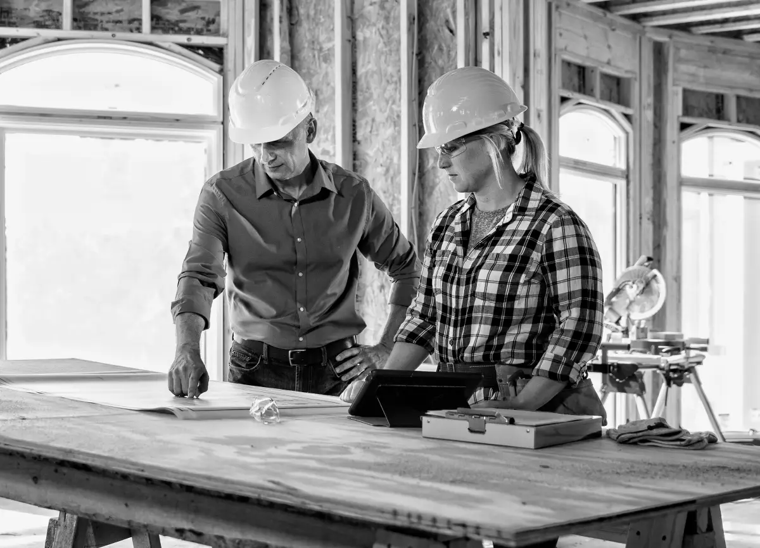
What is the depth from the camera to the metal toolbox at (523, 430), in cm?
178.6
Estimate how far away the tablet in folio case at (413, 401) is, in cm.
202.5
